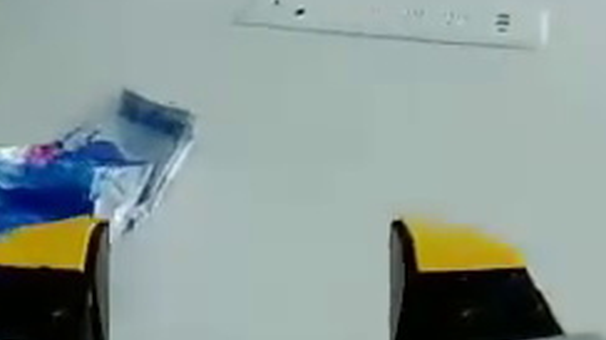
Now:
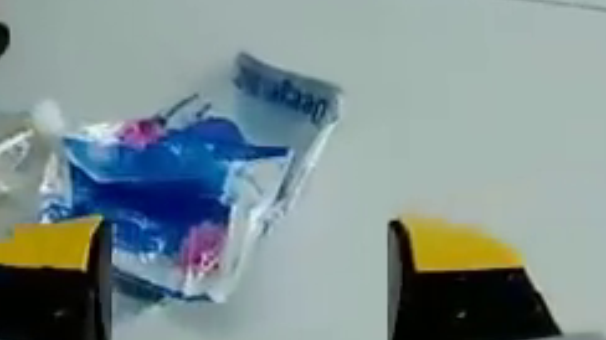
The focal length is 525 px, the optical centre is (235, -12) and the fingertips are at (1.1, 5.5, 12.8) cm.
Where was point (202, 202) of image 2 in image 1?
[79, 199]
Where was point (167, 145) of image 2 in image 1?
[61, 162]
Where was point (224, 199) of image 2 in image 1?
[91, 197]
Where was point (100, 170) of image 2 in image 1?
[7, 179]
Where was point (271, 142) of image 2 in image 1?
[139, 157]
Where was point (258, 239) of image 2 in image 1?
[123, 234]
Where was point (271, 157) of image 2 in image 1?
[134, 166]
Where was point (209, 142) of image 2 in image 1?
[94, 159]
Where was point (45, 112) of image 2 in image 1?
out of view
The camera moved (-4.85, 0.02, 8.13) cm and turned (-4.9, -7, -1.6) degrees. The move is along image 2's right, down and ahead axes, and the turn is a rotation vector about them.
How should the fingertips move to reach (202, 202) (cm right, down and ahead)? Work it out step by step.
Match in image 1: (79, 199)
Lens distortion: too large to triangulate
Depth: about 24.6 cm
Right of the camera: about -1.6 cm
Down from the camera: about 10.7 cm
From the fingertips = (right, down, depth) - fingertips = (-1.6, 10.7, 24.6) - (1.1, 5.5, 12.8) = (-2.7, 5.2, 11.8) cm
Is that point where the fingertips would close? no
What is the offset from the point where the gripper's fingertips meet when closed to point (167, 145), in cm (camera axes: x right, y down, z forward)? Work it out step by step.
Match in image 1: (61, 162)
Lens distortion: too large to triangulate
Depth: about 28.4 cm
Right of the camera: about -3.8 cm
Down from the camera: about 8.8 cm
From the fingertips = (right, down, depth) - fingertips = (-3.8, 8.8, 28.4) - (1.1, 5.5, 12.8) = (-4.9, 3.3, 15.6) cm
Is that point where the fingertips would close? no
